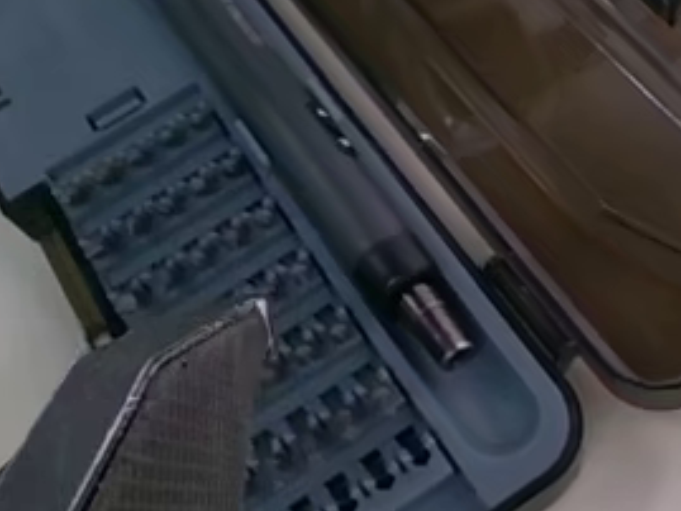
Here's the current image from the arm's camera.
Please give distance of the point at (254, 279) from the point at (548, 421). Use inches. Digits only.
2.8
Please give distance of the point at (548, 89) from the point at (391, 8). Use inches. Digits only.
1.9
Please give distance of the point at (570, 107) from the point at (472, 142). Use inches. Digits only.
1.0
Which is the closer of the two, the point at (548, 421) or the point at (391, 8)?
point at (548, 421)
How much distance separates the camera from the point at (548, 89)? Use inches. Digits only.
9.2
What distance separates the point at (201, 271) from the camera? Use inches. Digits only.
9.0
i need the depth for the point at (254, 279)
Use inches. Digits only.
8.8
